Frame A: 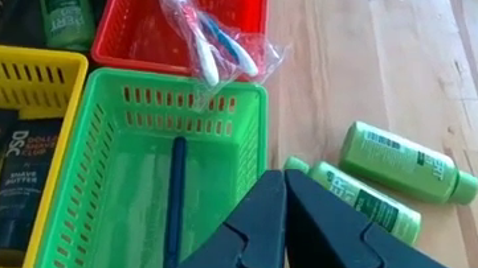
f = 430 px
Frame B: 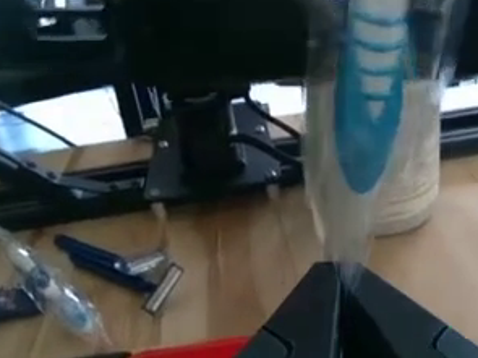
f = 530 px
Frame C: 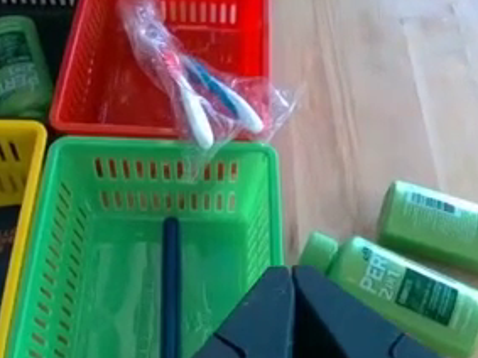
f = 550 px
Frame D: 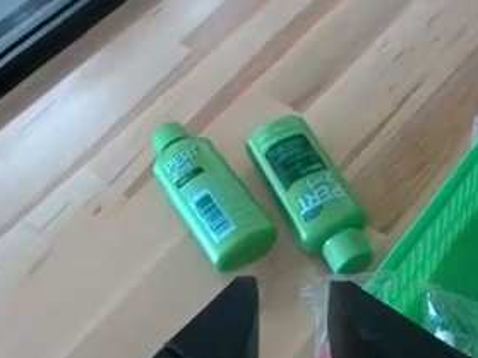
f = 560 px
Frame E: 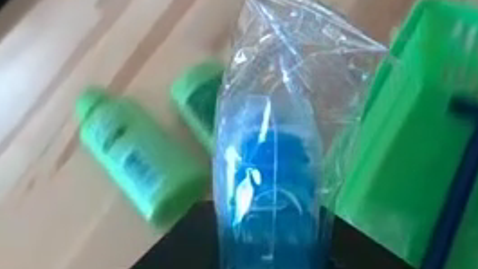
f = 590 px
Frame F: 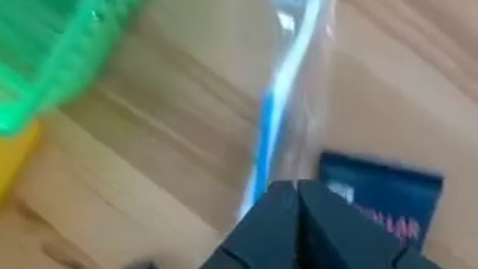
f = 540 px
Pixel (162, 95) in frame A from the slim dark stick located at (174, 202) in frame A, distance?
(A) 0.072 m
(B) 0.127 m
A
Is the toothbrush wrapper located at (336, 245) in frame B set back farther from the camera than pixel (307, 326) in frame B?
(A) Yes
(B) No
A
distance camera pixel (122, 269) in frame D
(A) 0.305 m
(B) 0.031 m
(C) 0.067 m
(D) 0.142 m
A
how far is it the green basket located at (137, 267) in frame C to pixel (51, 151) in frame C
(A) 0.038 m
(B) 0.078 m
B
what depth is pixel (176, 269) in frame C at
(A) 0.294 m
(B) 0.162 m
A
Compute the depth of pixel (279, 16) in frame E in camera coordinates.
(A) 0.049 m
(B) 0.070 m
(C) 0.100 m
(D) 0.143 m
C
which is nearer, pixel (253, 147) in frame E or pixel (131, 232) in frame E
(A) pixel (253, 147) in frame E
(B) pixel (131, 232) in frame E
A
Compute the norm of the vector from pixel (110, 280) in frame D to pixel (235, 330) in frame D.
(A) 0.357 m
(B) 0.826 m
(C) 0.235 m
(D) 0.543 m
C
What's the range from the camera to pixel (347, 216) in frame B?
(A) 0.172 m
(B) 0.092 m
B
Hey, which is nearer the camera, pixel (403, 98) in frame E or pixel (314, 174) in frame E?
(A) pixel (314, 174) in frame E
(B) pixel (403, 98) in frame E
A
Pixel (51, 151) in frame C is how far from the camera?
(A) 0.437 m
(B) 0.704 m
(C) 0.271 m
C
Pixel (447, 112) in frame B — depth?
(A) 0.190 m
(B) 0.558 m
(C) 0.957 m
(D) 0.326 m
B
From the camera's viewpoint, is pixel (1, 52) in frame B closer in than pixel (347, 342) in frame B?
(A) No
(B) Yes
A
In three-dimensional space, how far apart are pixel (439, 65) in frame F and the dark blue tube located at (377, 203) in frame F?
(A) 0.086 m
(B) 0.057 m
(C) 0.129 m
B
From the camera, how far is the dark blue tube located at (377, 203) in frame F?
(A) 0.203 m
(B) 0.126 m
A
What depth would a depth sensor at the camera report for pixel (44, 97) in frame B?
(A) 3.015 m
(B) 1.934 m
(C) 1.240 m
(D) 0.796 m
D
